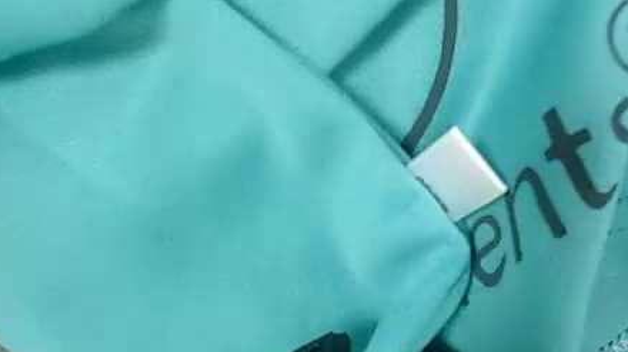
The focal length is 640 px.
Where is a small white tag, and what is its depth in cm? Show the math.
Pixel: (457, 170)
Edge pixels: (432, 145), (482, 205)
Apparent size = √((482 − 432)² + (205 − 145)²) = 78 px
Real size ≈ 1.5 cm
Distance = focal length × real size / apparent size = 640 × 1.5 / 78 = 12.3 cm
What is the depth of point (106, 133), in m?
0.117
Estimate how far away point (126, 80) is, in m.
0.114
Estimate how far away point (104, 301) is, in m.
0.125
